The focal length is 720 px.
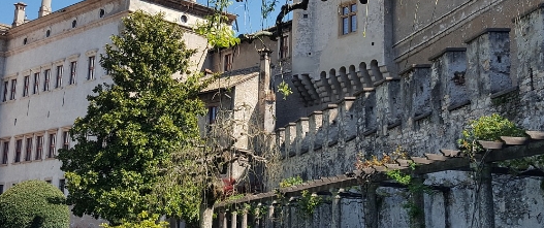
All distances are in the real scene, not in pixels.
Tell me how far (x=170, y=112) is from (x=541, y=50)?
1517cm

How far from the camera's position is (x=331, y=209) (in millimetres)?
20572

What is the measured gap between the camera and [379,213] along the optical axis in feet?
62.2

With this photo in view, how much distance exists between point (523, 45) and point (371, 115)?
7.78 metres

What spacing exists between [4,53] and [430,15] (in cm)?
2939

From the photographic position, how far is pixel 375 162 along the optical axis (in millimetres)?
15454

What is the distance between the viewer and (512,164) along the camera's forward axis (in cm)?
1159

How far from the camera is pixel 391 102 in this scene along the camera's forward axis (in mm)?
18578

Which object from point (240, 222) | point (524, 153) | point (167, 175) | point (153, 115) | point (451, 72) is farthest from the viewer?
point (240, 222)

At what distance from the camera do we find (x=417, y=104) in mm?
17142

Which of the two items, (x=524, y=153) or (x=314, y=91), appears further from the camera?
(x=314, y=91)

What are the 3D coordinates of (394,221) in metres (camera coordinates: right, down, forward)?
(3.03, 2.66, 18.14)

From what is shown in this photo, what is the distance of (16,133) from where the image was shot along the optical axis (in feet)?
139

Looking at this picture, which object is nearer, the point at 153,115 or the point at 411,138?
the point at 411,138

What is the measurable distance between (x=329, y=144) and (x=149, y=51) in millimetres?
7387

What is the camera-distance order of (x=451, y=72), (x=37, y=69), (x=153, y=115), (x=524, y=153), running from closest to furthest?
1. (x=524, y=153)
2. (x=451, y=72)
3. (x=153, y=115)
4. (x=37, y=69)

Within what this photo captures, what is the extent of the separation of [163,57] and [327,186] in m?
10.1

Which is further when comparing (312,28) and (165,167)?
(312,28)

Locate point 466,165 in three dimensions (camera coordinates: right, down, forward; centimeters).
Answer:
(311, 83, 1180)

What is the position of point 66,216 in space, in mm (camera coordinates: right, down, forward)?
(-8903, 4427, 31045)

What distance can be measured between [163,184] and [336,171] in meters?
5.31

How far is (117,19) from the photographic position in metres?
36.9

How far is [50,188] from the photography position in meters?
31.5
